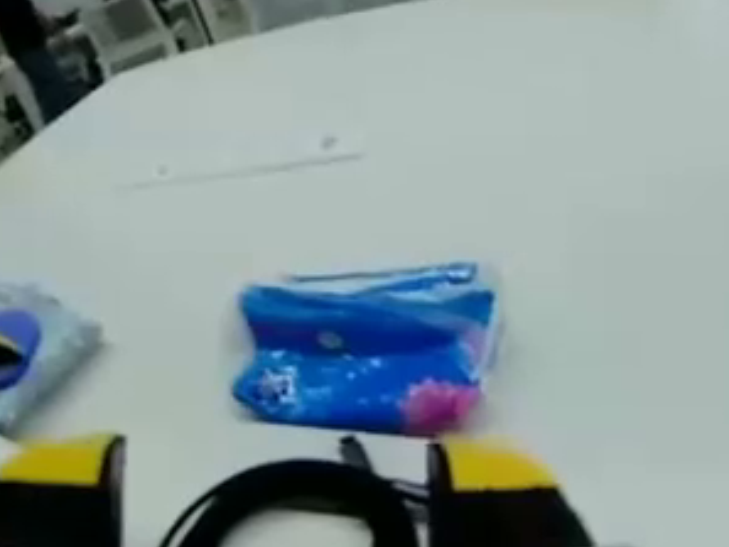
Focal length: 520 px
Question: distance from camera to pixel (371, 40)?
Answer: approximately 73.5 cm

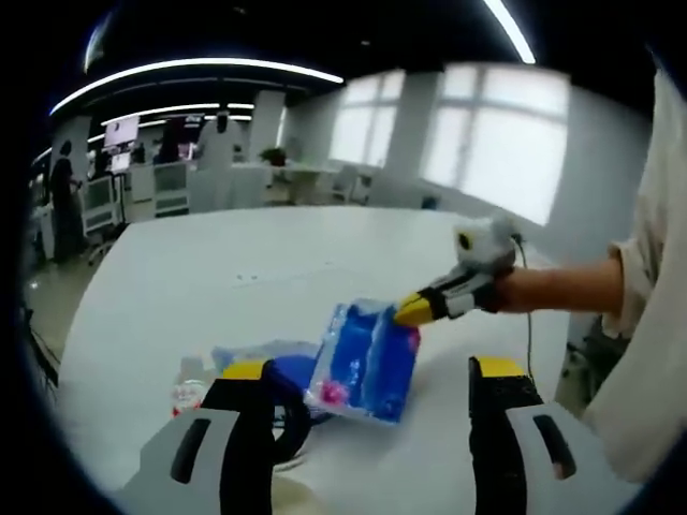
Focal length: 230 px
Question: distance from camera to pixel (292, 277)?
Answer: approximately 50.0 cm

